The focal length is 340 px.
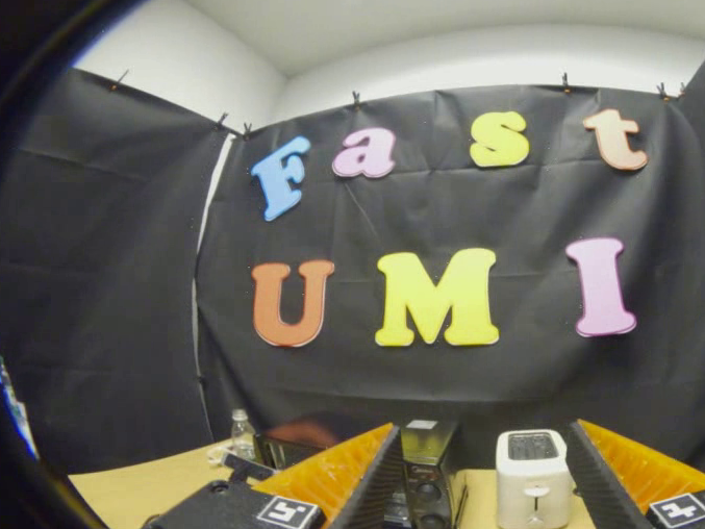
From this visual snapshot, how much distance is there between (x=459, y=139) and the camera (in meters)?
1.018

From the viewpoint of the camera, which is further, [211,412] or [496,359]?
[211,412]

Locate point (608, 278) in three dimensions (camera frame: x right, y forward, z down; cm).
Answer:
(63.7, 66.3, 2.8)

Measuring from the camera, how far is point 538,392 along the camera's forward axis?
673 millimetres

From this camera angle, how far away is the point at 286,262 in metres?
1.133

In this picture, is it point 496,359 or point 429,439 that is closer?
point 429,439

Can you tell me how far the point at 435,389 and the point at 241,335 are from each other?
2.337 ft

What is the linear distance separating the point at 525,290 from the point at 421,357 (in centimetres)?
34.8

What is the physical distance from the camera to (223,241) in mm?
1285

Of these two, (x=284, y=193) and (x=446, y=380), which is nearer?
(x=446, y=380)

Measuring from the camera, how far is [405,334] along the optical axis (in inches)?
35.27

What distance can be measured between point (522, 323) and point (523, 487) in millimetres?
510

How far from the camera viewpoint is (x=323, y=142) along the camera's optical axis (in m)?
1.229

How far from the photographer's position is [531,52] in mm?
1312

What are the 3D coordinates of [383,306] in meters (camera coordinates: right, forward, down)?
(0.088, 0.952, 0.136)

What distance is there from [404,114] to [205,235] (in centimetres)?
94.5

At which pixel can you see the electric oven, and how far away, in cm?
(426, 478), 36.5 cm

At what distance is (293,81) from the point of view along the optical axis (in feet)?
7.294
